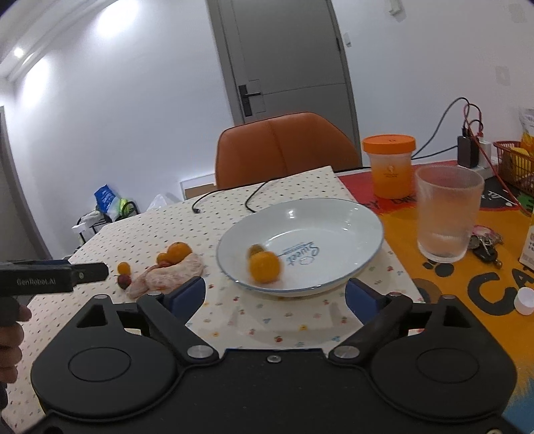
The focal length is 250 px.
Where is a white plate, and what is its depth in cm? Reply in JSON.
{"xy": [323, 241], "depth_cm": 33.2}
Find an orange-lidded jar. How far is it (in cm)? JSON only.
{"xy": [388, 151], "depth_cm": 37.8}
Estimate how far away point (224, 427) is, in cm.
3.3
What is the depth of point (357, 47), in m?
1.224
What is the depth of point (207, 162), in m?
1.792
